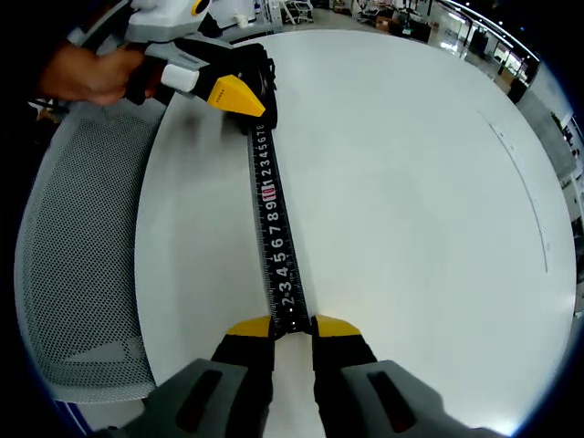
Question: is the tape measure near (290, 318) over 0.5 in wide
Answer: Yep

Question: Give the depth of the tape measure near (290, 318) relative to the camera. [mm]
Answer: 113 mm

